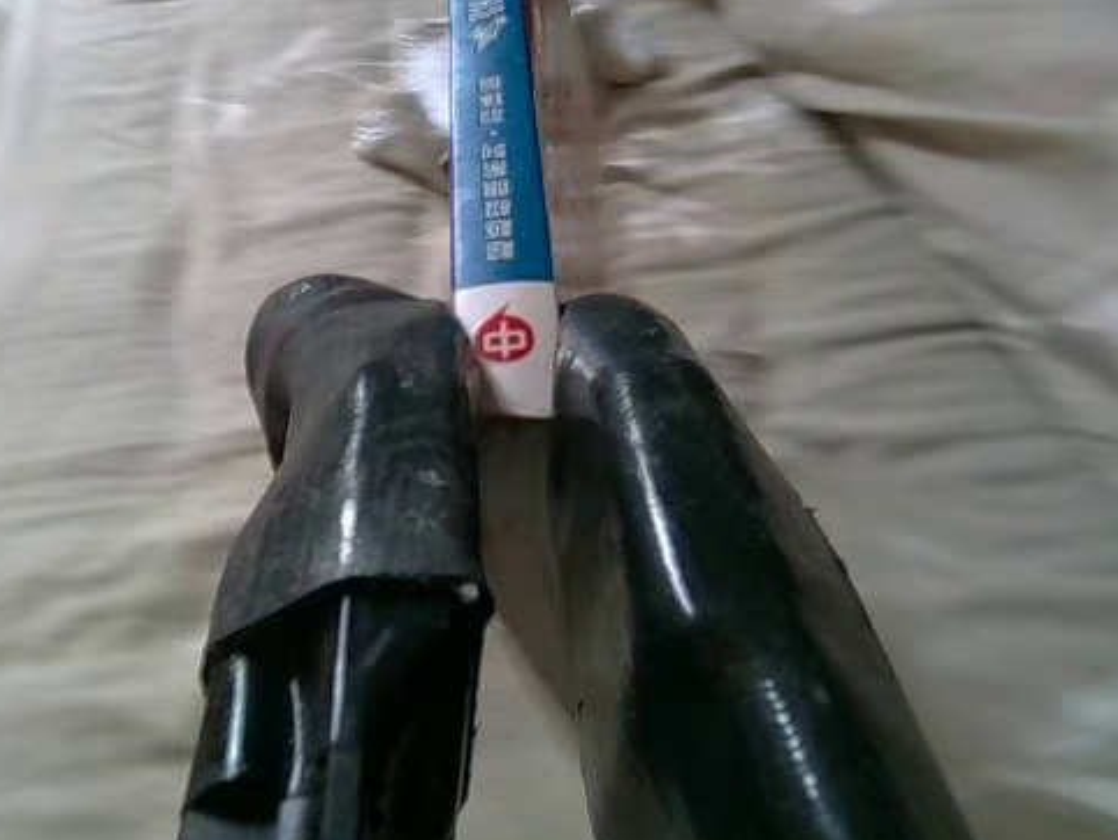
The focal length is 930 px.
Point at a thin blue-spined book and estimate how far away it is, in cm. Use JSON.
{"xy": [488, 56], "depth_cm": 12.1}
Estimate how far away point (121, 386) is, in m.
0.49
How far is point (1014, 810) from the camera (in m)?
0.30
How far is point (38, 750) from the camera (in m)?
0.37
